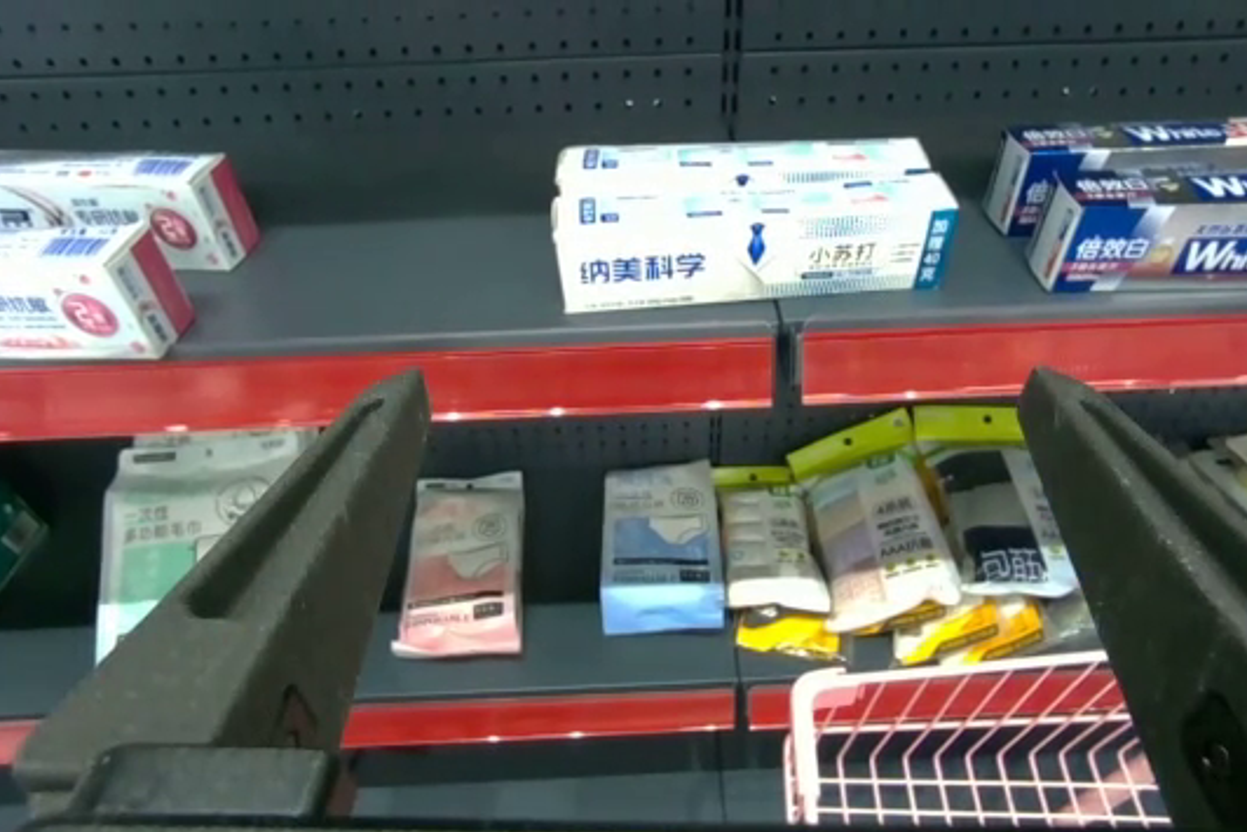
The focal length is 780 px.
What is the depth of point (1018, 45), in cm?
60.2
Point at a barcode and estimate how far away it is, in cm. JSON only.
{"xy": [66, 247], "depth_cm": 38.9}
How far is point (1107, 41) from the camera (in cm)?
60.2
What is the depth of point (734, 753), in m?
1.016
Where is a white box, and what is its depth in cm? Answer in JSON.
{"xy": [50, 291], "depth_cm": 39.1}
